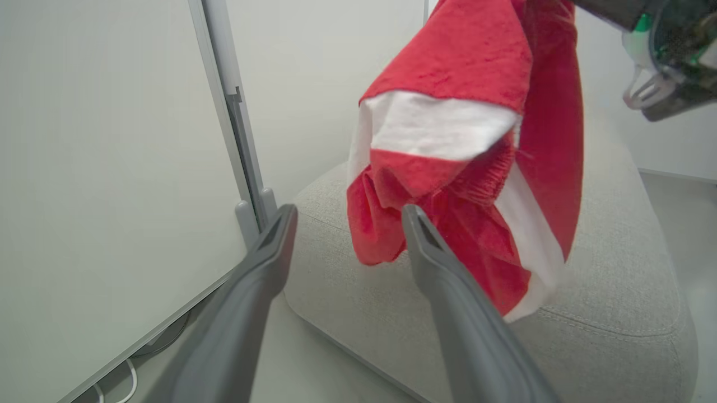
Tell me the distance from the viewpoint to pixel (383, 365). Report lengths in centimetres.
42.4
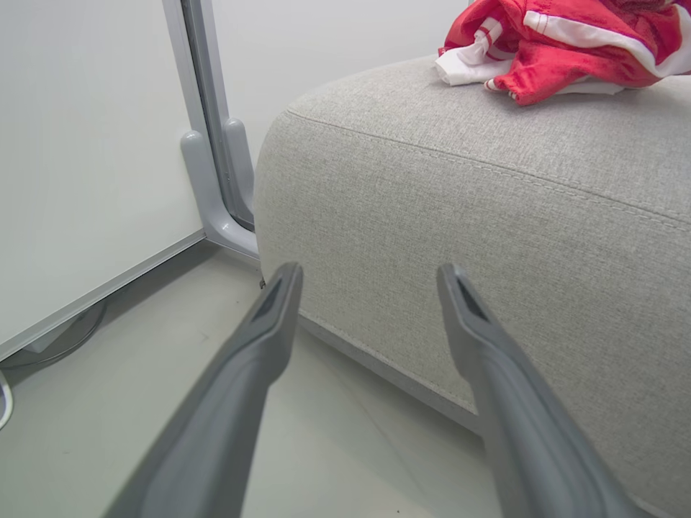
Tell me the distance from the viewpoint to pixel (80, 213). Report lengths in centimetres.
47.5
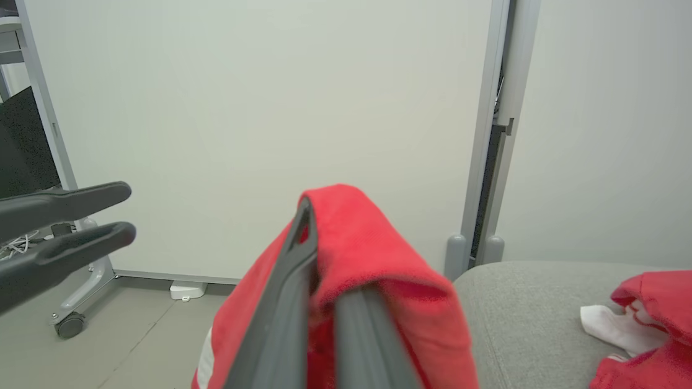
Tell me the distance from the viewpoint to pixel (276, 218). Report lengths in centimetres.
73.6
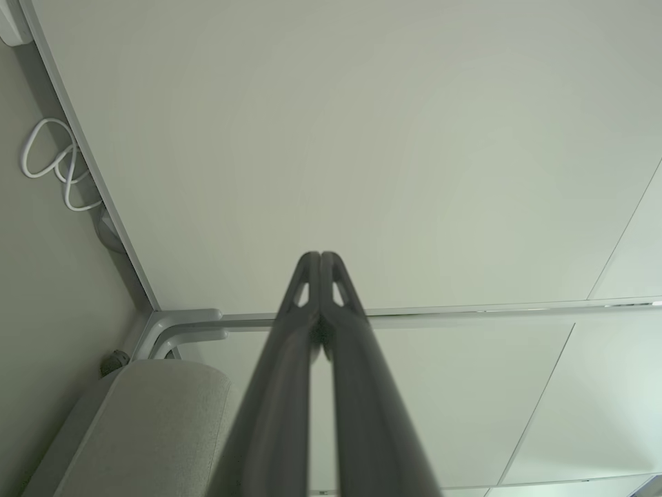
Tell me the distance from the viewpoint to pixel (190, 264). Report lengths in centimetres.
84.3
